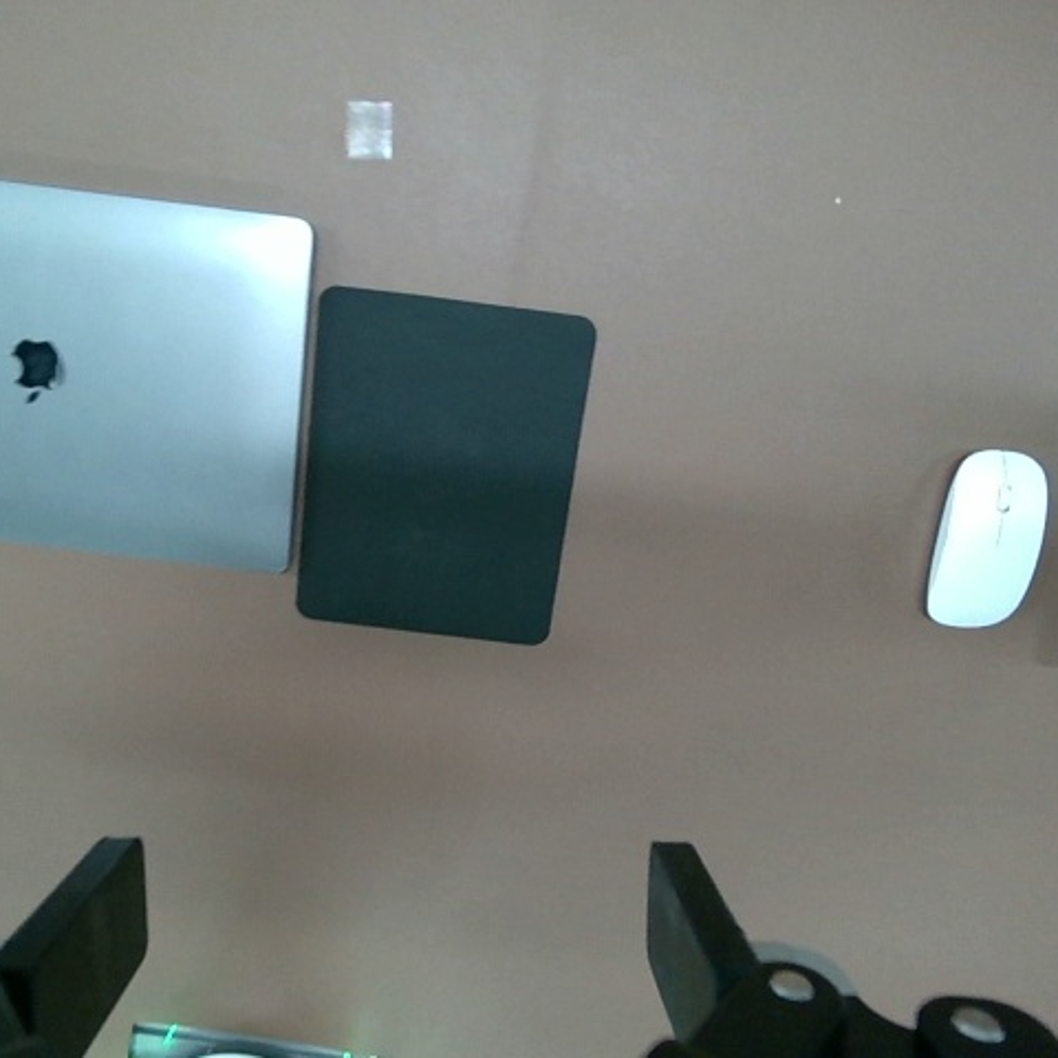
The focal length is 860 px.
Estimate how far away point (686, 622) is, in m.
0.55
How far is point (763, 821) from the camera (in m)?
0.58
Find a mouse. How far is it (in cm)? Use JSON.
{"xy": [986, 541], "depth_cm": 50.6}
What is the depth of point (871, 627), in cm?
54.3
